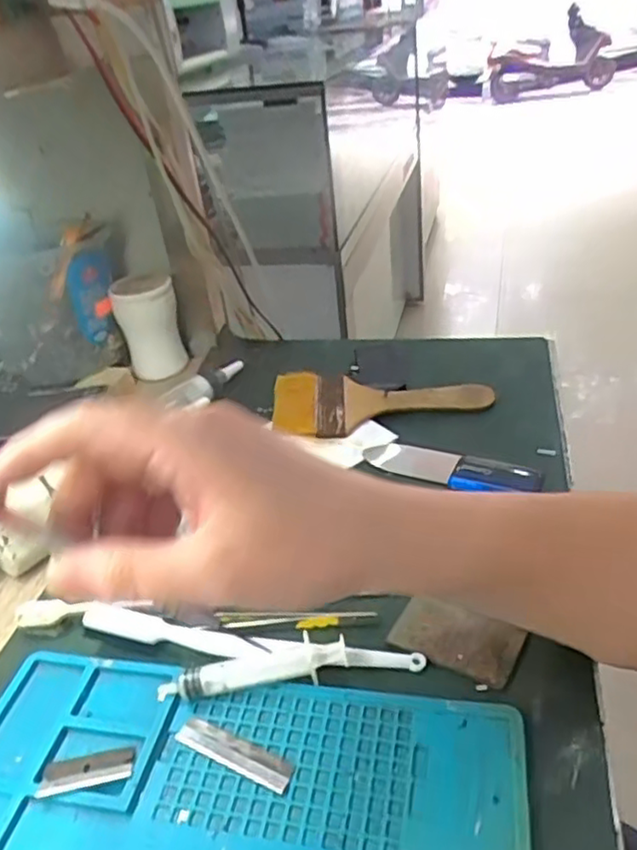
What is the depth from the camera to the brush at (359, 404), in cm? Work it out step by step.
Edges: (274, 386), (494, 403)
Real size parallel to the image plane: about 16.7 cm
Size in the image = sqrt((494 - 274)^2 + (403 - 386)^2) = 221 px
Focal length: about 670 px
Distance from the camera = focal length * real size / size in the image = 670 * 16.7 / 221 = 50.6 cm
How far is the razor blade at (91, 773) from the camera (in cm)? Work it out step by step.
Edges: (39, 782), (134, 761)
Real size parallel to the image plane: about 4.3 cm
Size in the image = sqrt((134 - 39)^2 + (782 - 761)^2) = 97 px
Distance from the camera = focal length * real size / size in the image = 670 * 4.3 / 97 = 29.7 cm
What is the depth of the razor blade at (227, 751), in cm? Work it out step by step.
Edges: (182, 726), (290, 782)
Real size parallel to the image plane: about 5.4 cm
Size in the image = sqrt((290 - 182)^2 + (782 - 726)^2) = 122 px
Distance from the camera = focal length * real size / size in the image = 670 * 5.4 / 122 = 29.7 cm
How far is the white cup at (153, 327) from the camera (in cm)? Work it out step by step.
Edges: (138, 275), (160, 381)
Real size parallel to the image plane: about 9.8 cm
Size in the image = sqrt((160 - 138)^2 + (381 - 275)^2) = 108 px
Distance from the camera = focal length * real size / size in the image = 670 * 9.8 / 108 = 60.8 cm
